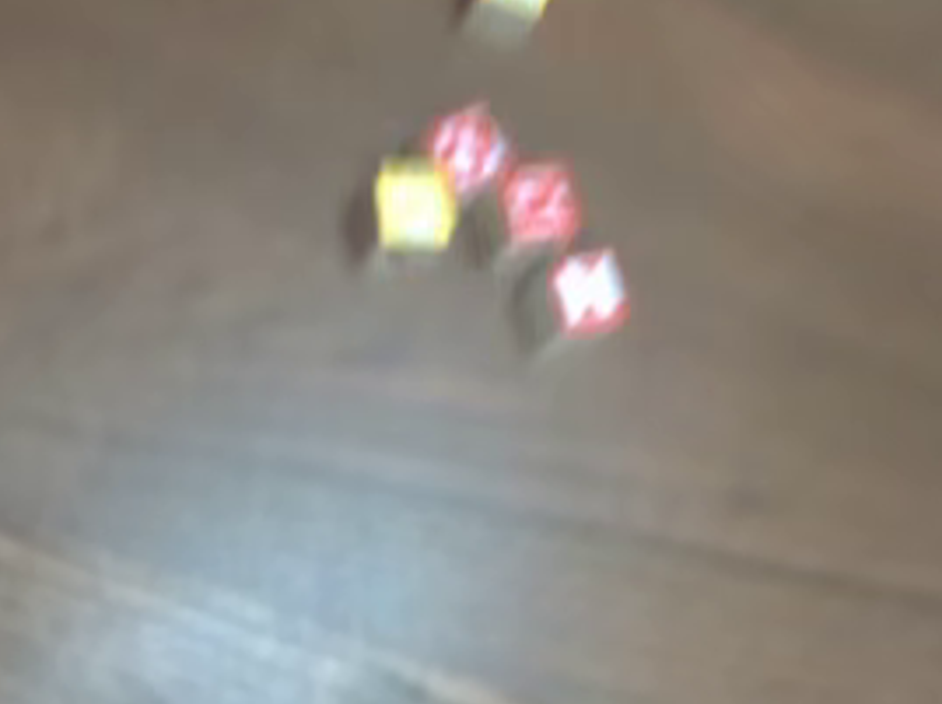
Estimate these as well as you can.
<question>Could you tell me the width of the wooden block seen at 576,285? In inches, please.</question>
<answer>1.9</answer>
